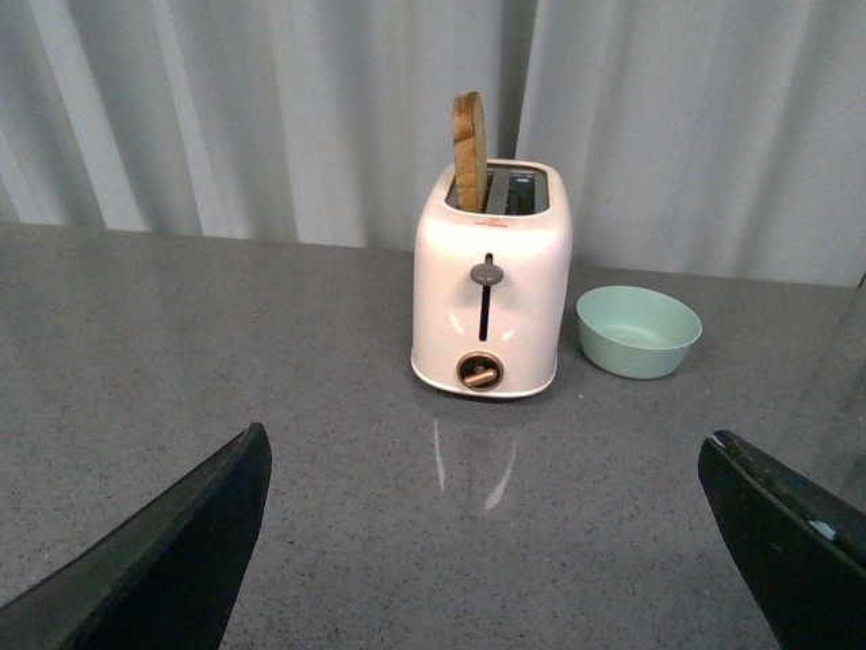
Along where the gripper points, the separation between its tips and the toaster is 11 inches.
